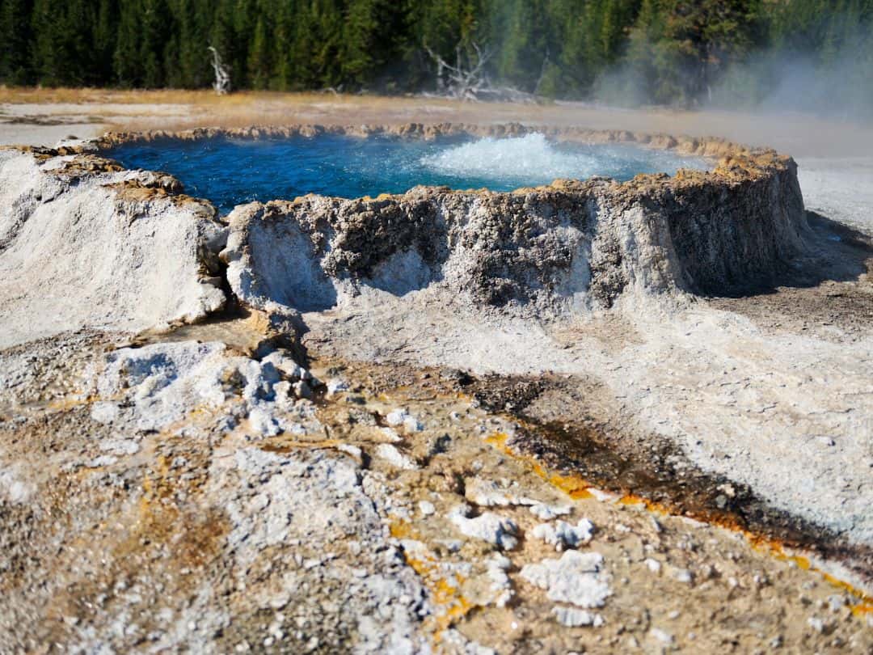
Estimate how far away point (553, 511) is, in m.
6.36
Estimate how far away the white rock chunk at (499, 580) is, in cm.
564.8
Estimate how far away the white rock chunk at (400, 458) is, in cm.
675.4
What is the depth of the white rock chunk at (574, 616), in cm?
543.4
